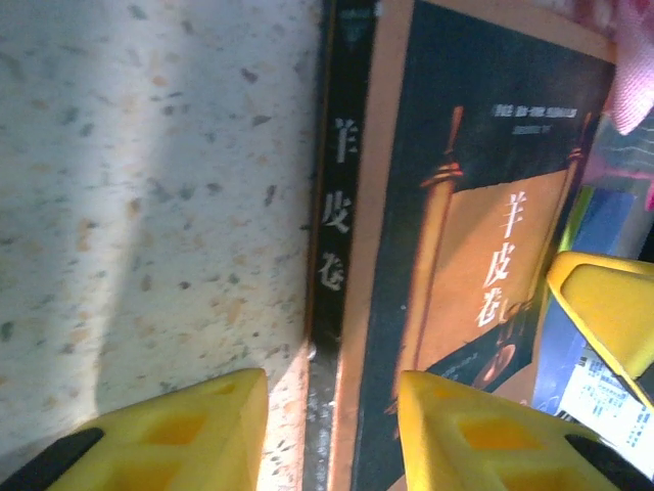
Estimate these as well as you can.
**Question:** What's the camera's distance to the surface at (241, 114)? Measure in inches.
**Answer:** Depth: 2.7 in.

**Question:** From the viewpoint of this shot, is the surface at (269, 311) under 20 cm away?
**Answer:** yep

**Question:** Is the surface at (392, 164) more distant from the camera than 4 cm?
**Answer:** yep

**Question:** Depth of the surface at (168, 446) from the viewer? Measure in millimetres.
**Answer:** The camera is 60 mm from the surface at (168, 446).

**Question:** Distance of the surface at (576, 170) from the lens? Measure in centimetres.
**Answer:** I'd estimate 15.4 cm.

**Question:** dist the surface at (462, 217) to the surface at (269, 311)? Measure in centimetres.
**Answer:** Roughly 5.7 cm.

